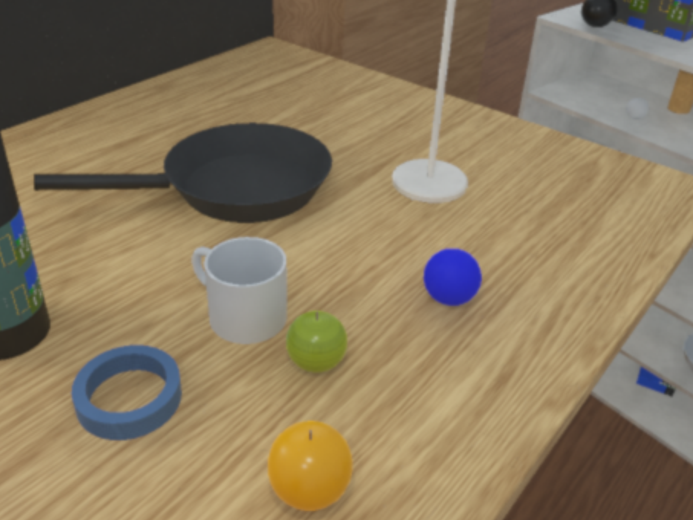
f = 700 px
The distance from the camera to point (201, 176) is 103.2 centimeters.
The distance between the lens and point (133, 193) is 99.6 centimeters.
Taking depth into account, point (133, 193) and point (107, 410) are 40.2 centimeters apart.
